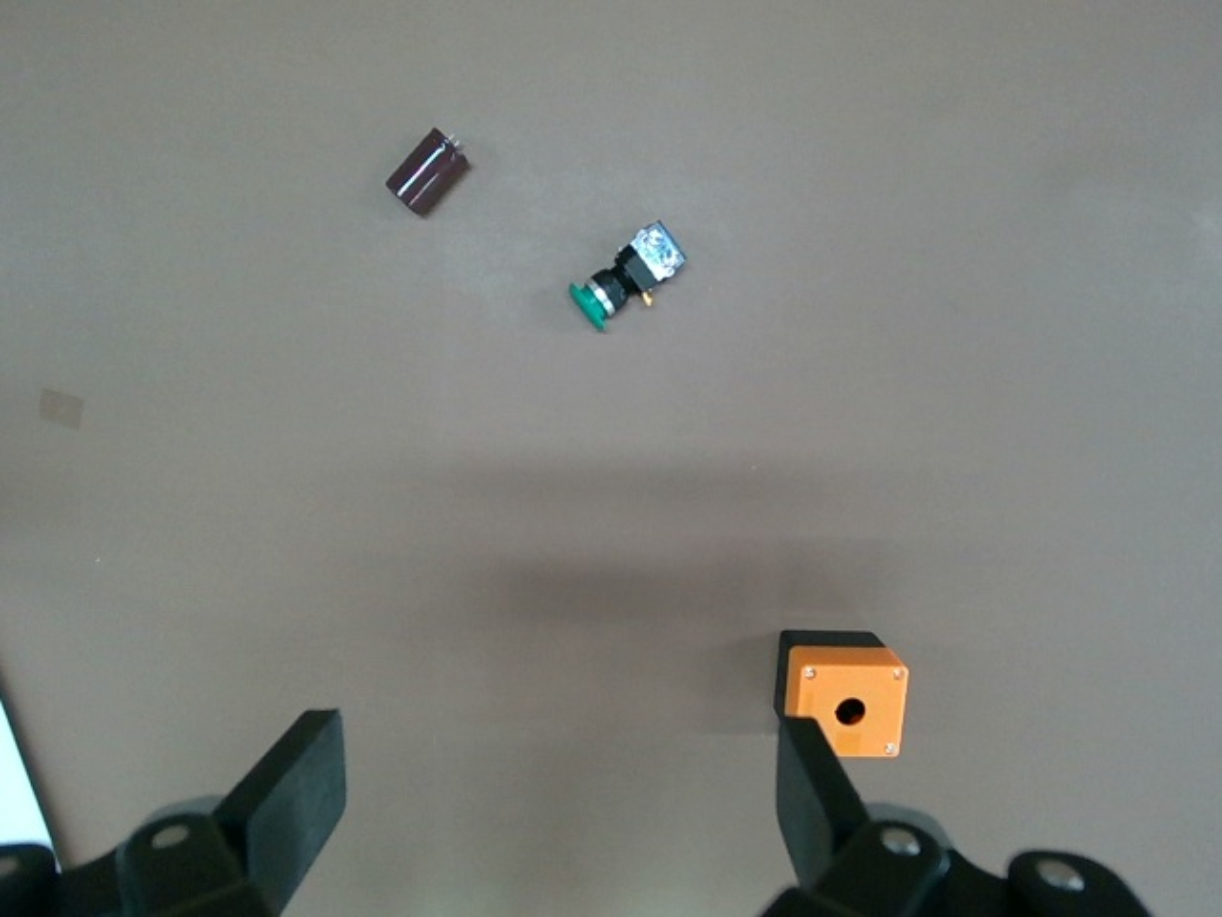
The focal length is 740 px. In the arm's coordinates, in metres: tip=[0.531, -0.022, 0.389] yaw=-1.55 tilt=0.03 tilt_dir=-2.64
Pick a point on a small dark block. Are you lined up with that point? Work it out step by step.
Small dark block: at (428, 172)
Spot straight below the gripper: (587, 464)
Error right in the picture ≈ -0.104 m
Error up in the picture ≈ 0.203 m
Picture right, in the arm's axes = (cos(yaw), sin(yaw)) = (cos(-1.55), sin(-1.55)) = (0.021, -1.000)
Picture up, in the arm's axes = (-sin(yaw), cos(yaw)) = (1.000, 0.021)
Move = error right * picture right + error up * picture up = -0.104 * (0.021, -1.000) + 0.203 * (1.000, 0.021) = (0.201, 0.108) m
New position = tip + move = (0.531, -0.022) + (0.201, 0.108) = (0.732, 0.086) m
Distance to move = sqrt(0.201^2 + 0.108^2) = 0.228 m
Lined up (within 0.02 m)? 0.228 >= 0.02, so no
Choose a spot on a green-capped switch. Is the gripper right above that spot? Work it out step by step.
Green-capped switch: at (621, 287)
Spot straight below the gripper: (587, 464)
Error right in the picture ≈ 0.025 m
Error up in the picture ≈ 0.128 m
Picture right, in the arm's axes = (cos(yaw), sin(yaw)) = (cos(-1.55), sin(-1.55)) = (0.021, -1.000)
Picture up, in the arm's axes = (-sin(yaw), cos(yaw)) = (1.000, 0.021)
Move = error right * picture right + error up * picture up = 0.025 * (0.021, -1.000) + 0.128 * (1.000, 0.021) = (0.129, -0.022) m
New position = tip + move = (0.531, -0.022) + (0.129, -0.022) = (0.660, -0.044) m
Distance to move = sqrt(0.129^2 + (-0.022)^2) = 0.131 m
Lined up (within 0.02 m)? 0.131 >= 0.02, so no
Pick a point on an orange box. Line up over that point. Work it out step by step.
Orange box: at (842, 700)
Spot straight below the gripper: (587, 464)
Error right in the picture ≈ 0.180 m
Error up in the picture ≈ -0.165 m
Picture right, in the arm's axes = (cos(yaw), sin(yaw)) = (cos(-1.55), sin(-1.55)) = (0.021, -1.000)
Picture up, in the arm's axes = (-sin(yaw), cos(yaw)) = (1.000, 0.021)
Move = error right * picture right + error up * picture up = 0.180 * (0.021, -1.000) + (-0.165) * (1.000, 0.021) = (-0.161, -0.183) m
New position = tip + move = (0.531, -0.022) + (-0.161, -0.183) = (0.370, -0.205) m
Distance to move = sqrt((-0.161)^2 + (-0.183)^2) = 0.244 m
Lined up before the move (within 0.02 m)? 0.244 >= 0.02, so no
